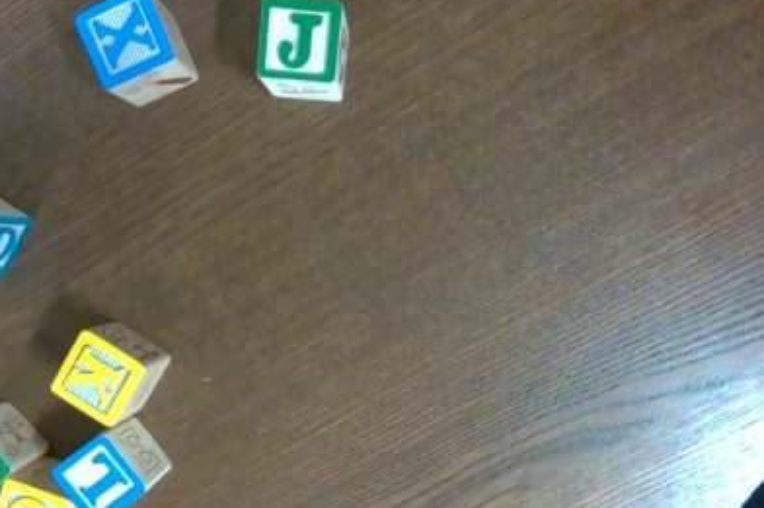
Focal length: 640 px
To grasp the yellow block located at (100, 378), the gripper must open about 3.0 centimeters.
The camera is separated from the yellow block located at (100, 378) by 25.4 centimeters.
